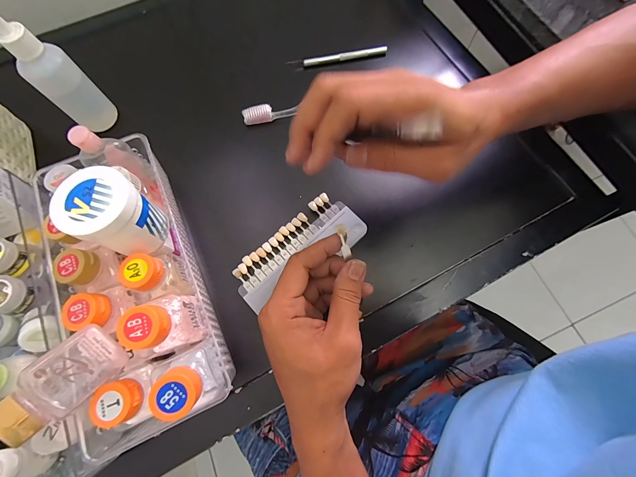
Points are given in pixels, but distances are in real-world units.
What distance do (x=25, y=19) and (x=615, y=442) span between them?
83.9 cm

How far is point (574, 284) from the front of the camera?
1014mm

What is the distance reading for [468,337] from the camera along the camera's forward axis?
40.3 cm

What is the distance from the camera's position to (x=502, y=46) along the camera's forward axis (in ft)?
1.181

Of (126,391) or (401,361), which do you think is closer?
(126,391)

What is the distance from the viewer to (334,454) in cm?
21.3

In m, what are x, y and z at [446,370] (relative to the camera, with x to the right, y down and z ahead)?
(0.175, 0.180, 0.386)

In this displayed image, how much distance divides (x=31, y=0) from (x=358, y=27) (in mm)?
488

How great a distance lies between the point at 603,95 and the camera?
23.9cm

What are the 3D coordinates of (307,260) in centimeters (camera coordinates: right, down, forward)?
(-0.8, 1.8, 23.1)

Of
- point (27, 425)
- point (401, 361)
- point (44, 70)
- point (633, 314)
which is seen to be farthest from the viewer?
point (633, 314)

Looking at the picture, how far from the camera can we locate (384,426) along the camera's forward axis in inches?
14.20

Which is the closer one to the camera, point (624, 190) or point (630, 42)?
point (630, 42)

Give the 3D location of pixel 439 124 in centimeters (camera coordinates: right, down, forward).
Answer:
(7.8, -7.4, 18.3)

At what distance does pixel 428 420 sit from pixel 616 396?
17.4 centimetres

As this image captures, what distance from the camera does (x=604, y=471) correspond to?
194mm

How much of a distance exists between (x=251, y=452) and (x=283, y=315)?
1.086 feet

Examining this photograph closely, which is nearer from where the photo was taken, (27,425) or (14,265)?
(27,425)

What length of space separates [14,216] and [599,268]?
4.818 feet

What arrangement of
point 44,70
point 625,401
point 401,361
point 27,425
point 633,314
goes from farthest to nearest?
point 633,314, point 401,361, point 44,70, point 625,401, point 27,425

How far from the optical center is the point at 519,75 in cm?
23.0

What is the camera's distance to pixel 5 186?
26.5 cm

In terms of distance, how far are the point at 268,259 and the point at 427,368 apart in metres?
0.270
